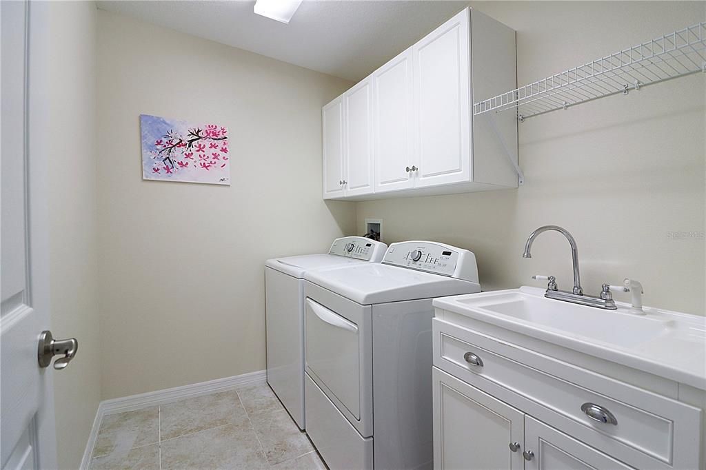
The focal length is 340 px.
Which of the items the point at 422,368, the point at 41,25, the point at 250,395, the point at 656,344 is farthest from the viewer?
the point at 250,395

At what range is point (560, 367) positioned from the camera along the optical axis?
0.91m

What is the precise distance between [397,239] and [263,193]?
1106mm

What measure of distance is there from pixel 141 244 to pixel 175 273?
286 mm

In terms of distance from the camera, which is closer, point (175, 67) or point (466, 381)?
point (466, 381)

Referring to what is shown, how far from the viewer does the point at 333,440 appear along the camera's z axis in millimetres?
1648

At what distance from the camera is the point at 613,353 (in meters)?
0.80

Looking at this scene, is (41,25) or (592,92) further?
(592,92)

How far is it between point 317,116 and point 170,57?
112 cm

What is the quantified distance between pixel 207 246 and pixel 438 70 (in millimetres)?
1900

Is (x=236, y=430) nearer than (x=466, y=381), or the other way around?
(x=466, y=381)

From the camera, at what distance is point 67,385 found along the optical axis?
1405 millimetres

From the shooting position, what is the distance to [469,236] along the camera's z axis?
2.00 m

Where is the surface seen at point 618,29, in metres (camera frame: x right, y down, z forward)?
(1.03, -0.79, 1.31)

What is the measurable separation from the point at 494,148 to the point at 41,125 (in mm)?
1592

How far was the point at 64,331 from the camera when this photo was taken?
4.44 feet

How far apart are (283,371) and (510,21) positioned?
244cm

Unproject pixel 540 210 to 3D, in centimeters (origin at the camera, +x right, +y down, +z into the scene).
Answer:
(89, -12, 160)

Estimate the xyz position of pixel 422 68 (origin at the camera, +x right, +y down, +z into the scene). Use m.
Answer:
(0.36, -0.86, 1.75)

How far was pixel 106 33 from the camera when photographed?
213 centimetres

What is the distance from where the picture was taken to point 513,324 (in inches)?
40.4

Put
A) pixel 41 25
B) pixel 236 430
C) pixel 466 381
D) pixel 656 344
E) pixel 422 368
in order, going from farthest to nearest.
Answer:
pixel 236 430, pixel 422 368, pixel 466 381, pixel 656 344, pixel 41 25

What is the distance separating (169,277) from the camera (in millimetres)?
2342
